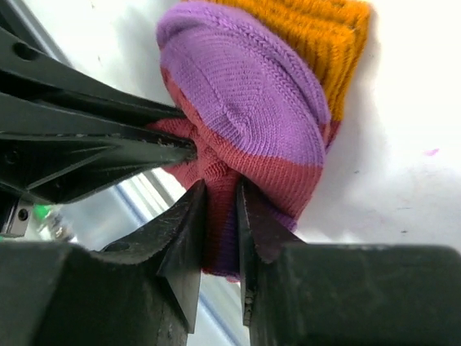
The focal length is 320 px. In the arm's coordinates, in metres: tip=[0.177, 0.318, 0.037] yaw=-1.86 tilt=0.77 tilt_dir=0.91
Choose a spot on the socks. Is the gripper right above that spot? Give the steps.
Socks: at (251, 93)
Spot straight below the gripper: (257, 163)
Gap right in the picture ≈ 0.014 m
Gap up in the picture ≈ 0.052 m
Picture right, in the arm's axes = (cos(yaw), sin(yaw)) = (cos(-1.86), sin(-1.86)) = (-0.285, -0.958)
Picture up, in the arm's axes = (-sin(yaw), cos(yaw)) = (0.958, -0.285)
Move = gap right * picture right + gap up * picture up = 0.014 * (-0.285, -0.958) + 0.052 * (0.958, -0.285) = (0.046, -0.028) m
Target = tip + move = (0.177, 0.318) + (0.046, -0.028) = (0.223, 0.290) m
Length of the move = sqrt(0.046^2 + (-0.028)^2) = 0.054 m
Lined up (within 0.02 m)? 0.054 >= 0.02, so no
